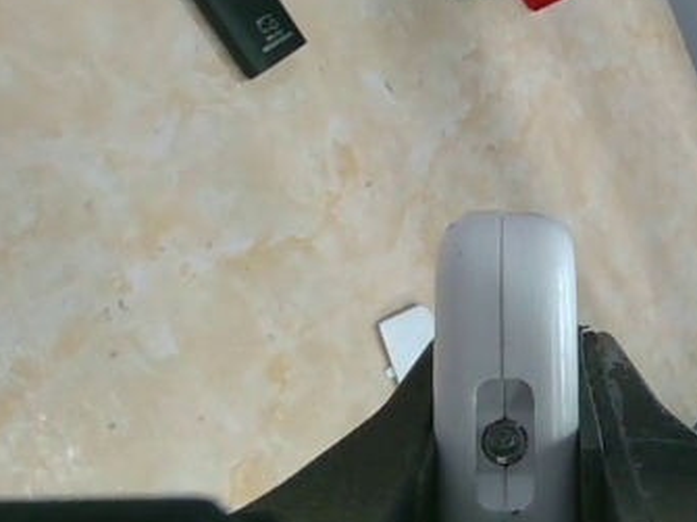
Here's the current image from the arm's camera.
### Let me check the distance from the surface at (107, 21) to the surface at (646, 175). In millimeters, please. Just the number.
411

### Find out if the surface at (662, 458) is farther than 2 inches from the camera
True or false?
True.

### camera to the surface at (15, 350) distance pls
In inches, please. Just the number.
13.2

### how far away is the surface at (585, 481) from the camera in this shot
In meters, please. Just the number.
0.103

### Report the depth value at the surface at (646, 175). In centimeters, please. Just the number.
64.4

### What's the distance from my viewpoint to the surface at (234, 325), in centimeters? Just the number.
39.2

